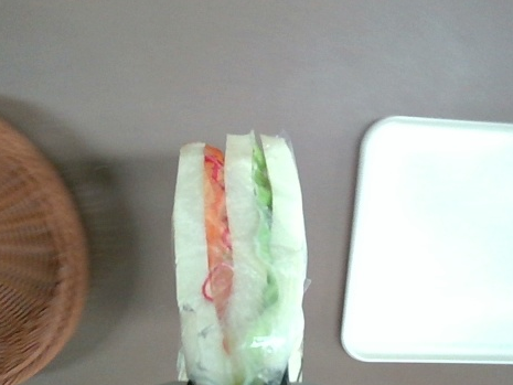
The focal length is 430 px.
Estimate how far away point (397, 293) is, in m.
0.461
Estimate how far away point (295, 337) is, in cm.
12.5
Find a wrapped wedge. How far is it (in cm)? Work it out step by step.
Pixel: (239, 253)
Edge pixels: (179, 310), (302, 305)
Size in the image = sqrt((302 - 179)^2 + (310 - 305)^2) = 123 px
Physical size ≈ 3.7 cm
Depth = focal length * physical size / size in the image = 430 * 3.7 / 123 = 12.9 cm
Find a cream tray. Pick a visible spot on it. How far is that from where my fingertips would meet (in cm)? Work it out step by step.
Where the fingertips would meet: pixel (247, 361), depth ≈ 16.3 cm
Cream tray: pixel (497, 241), depth ≈ 45.2 cm
Forward = object depth - fingertip depth = 45.2 - 16.3 = 28.9 cm
Right of the fingertips ≈ 24.4 cm
Down from the fingertips ≈ -3.4 cm
Straight-line distance = sqrt(forward^2 + right^2 + down^2) = sqrt(28.9^2 + 24.4^2 + (-3.4)^2) = 38.0 cm
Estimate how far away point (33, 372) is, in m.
0.403
